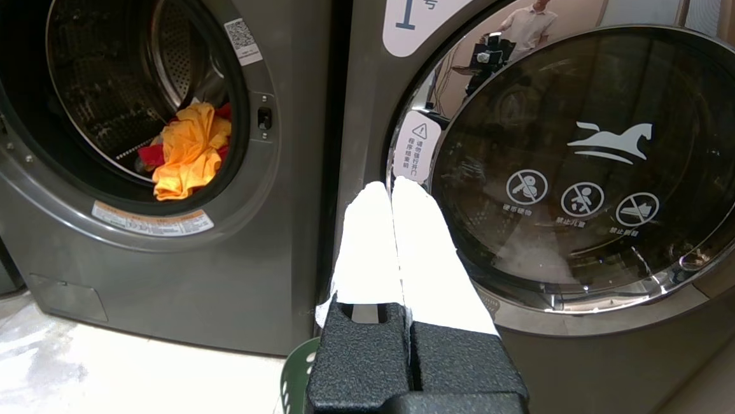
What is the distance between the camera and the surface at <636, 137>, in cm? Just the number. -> 55.1
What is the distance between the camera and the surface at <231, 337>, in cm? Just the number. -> 96.6
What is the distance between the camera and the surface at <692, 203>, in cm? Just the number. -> 61.6
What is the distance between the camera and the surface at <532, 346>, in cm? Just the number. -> 80.5
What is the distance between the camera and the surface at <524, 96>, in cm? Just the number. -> 53.1
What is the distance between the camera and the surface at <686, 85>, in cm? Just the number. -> 51.3
